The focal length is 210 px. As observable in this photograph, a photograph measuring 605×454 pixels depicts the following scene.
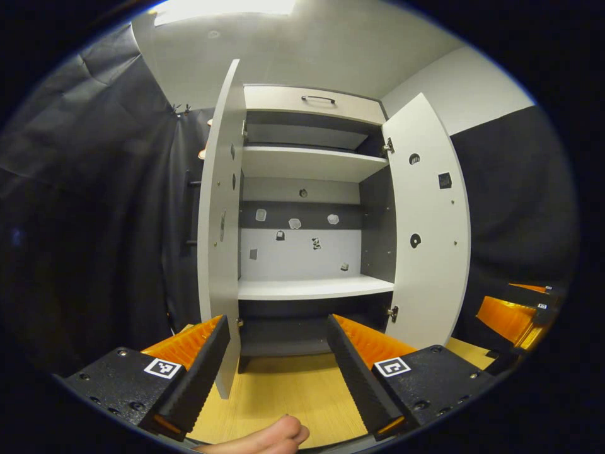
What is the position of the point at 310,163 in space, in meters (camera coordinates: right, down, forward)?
(0.030, -0.234, 0.628)

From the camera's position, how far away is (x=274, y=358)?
534 millimetres

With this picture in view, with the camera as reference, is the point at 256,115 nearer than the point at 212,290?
No

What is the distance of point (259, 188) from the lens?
31.21 inches

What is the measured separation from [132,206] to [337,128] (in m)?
0.841

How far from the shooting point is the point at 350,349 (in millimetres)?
96

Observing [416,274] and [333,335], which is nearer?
[333,335]

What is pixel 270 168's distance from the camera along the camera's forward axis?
664mm

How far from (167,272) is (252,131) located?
83.0 cm

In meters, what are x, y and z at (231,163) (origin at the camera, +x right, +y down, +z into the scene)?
(-0.137, -0.144, 0.364)

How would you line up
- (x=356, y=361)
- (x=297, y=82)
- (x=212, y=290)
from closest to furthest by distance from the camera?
(x=356, y=361) < (x=212, y=290) < (x=297, y=82)

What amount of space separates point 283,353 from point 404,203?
59.9 centimetres

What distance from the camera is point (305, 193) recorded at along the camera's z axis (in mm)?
827

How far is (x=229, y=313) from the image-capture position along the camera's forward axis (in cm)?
34.6

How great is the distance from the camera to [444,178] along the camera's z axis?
1.176 ft

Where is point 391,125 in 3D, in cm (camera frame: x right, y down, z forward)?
(29.6, -36.2, 52.5)

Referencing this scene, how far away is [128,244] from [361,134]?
39.73 inches

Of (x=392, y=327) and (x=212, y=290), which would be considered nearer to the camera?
(x=212, y=290)

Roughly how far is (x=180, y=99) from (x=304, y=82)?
1.263 meters

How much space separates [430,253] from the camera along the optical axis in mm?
418

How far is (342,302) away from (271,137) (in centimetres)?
85.1

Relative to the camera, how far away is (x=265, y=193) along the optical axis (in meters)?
0.796

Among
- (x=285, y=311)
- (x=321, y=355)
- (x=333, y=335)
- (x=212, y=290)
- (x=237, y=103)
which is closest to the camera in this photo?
(x=333, y=335)
